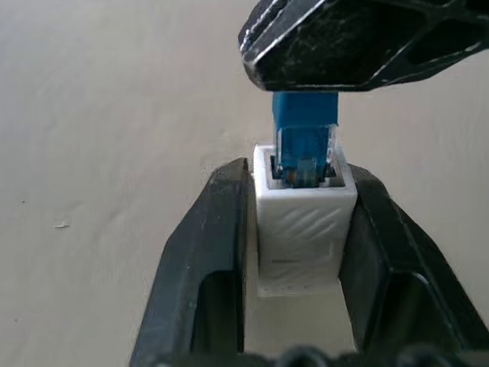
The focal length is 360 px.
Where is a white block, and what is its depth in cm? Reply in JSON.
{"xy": [302, 222], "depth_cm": 7.4}
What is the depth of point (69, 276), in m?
0.089
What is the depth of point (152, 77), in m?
0.117
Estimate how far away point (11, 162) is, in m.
0.096
